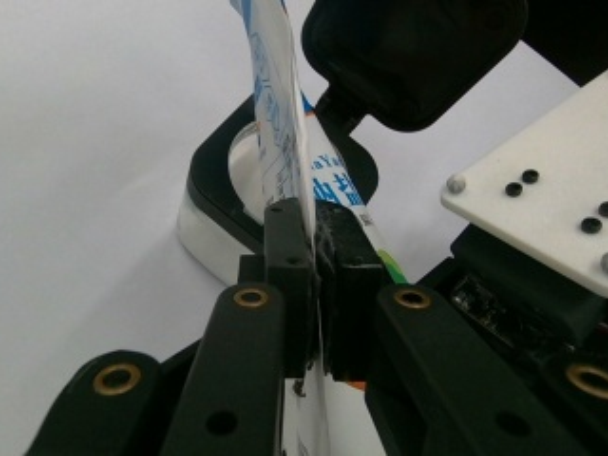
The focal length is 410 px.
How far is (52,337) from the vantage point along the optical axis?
195mm

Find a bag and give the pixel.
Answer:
(270, 94)

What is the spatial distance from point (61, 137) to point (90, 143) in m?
0.016

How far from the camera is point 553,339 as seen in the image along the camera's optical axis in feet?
0.457

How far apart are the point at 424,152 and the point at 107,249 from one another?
241mm

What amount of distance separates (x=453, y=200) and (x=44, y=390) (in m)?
0.199

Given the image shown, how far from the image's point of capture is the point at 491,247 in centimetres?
13.4

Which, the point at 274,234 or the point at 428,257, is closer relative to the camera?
the point at 274,234

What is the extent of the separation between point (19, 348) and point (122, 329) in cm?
4.8

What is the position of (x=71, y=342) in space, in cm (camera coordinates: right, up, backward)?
(-11.8, -5.8, -19.8)

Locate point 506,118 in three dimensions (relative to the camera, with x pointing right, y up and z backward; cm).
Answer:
(17.6, 9.6, -38.0)

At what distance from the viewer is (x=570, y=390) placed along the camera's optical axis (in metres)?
0.059

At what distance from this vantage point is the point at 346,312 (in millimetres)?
83

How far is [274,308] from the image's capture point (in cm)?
7.1

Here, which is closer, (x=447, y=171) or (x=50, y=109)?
(x=50, y=109)

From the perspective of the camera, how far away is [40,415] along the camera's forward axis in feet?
0.600

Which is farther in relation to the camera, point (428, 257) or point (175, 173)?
point (428, 257)

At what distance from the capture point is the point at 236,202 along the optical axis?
0.168 metres
